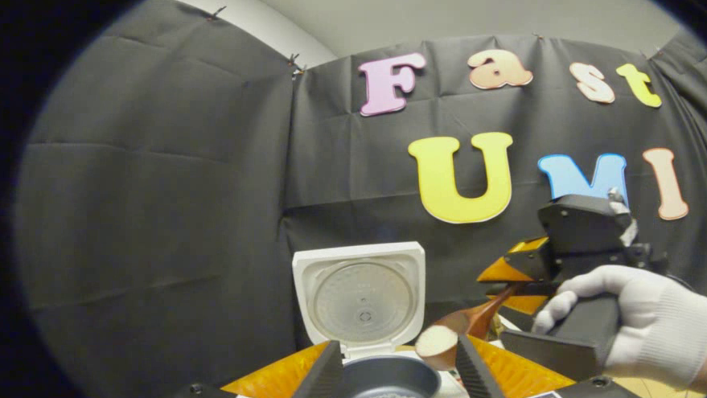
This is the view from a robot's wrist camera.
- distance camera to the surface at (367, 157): 94.6 centimetres.
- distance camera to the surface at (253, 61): 94.8 centimetres.
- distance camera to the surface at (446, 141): 83.7 centimetres.
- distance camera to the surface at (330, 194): 96.0 centimetres.
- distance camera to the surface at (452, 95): 87.0 centimetres.
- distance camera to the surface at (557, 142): 66.9 centimetres.
